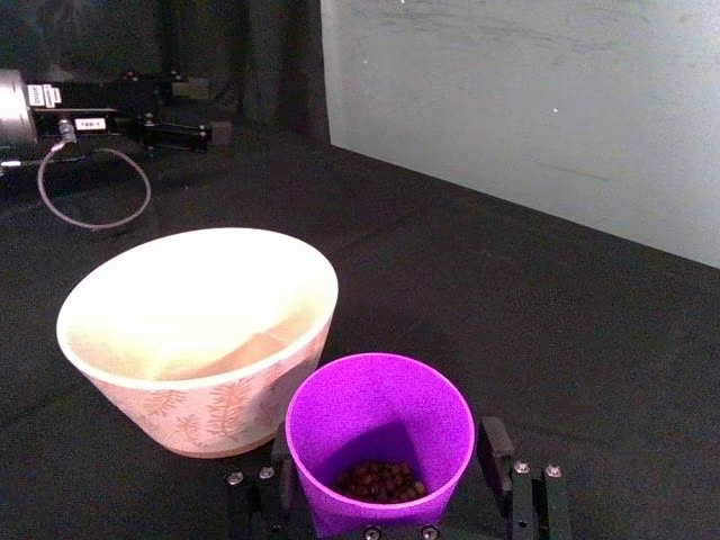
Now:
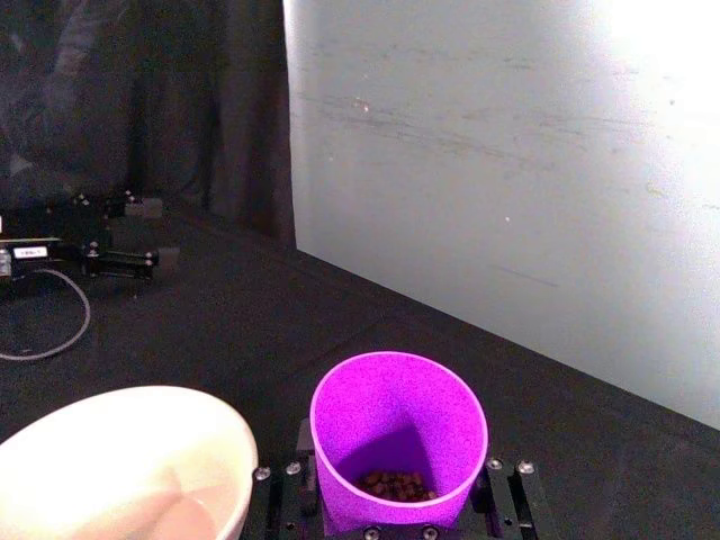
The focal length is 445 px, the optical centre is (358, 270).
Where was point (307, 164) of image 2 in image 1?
[341, 69]
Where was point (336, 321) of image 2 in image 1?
[383, 204]
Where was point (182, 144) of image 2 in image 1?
[213, 48]
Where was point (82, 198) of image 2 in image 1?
[132, 75]
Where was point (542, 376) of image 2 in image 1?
[595, 247]
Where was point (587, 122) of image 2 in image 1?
out of view
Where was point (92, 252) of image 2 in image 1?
[149, 122]
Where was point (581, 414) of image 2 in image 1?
[635, 279]
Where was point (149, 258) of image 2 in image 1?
[202, 130]
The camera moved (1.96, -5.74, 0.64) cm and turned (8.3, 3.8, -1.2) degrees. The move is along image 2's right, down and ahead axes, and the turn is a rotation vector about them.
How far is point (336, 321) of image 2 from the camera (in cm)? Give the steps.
In image 1: (383, 204)
Lens distortion: small
Corrected for the turn = (383, 204) rotated by (-8.3, -3.8, 1.2) degrees = (354, 269)
Shift in y = 269 - 321 = -52 px
Pixels from centre = 269 - 270 = -1 px
Depth = (focal length * move down - pixels from centre * move ahead) / shift = (445 * (-5.74) - (-1) * 0.64) / (-52) = (-2554.3 - (-0.64)) / (-52) = -2553.66 / (-52) = 49.1 cm
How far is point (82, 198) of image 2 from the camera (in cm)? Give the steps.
In image 1: (132, 75)
Lens distortion: small
Corrected for the turn = (132, 75) rotated by (-8.3, -3.8, 1.2) degrees = (110, 138)
Shift in y = 138 - 198 = -60 px
Pixels from centre = 138 - 270 = -132 px
Depth = (focal length * move down - pixels from centre * move ahead) / shift = (445 * (-5.74) - (-132) * 0.64) / (-60) = (-2554.3 - (-84.48)) / (-60) = -2469.82 / (-60) = 41.2 cm
